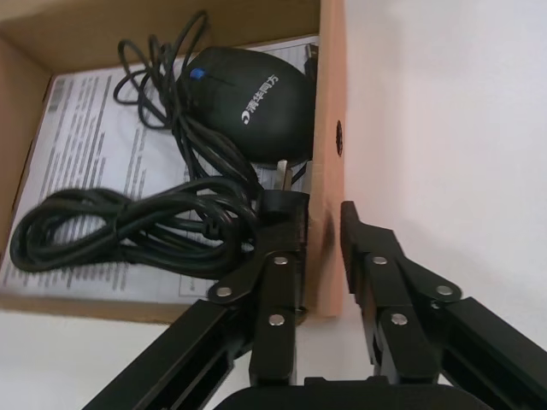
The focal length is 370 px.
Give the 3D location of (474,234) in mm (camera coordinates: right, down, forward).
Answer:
(115, 17, 204)

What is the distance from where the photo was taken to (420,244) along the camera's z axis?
21.2cm

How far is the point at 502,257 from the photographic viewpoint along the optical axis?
0.196 m

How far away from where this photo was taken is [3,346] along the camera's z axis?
29.3 centimetres

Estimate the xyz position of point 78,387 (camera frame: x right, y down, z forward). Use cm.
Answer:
(-13.4, 12.6, 26.4)

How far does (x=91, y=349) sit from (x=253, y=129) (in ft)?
0.633

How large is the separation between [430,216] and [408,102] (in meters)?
0.077

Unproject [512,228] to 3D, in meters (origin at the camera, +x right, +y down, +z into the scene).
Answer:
(0.135, 0.013, 0.199)

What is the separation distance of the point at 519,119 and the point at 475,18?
0.255ft

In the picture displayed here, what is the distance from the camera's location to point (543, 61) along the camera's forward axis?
21.5cm

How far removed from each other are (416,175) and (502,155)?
2.00 inches

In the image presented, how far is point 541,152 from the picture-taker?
203 mm

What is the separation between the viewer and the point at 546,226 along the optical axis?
0.634ft

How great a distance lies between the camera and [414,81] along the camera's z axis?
239 mm

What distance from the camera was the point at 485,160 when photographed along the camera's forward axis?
0.697 ft

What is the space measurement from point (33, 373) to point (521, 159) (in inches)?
14.02

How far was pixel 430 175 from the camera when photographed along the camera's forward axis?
8.69 inches

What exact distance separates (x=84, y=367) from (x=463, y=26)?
34.6 cm
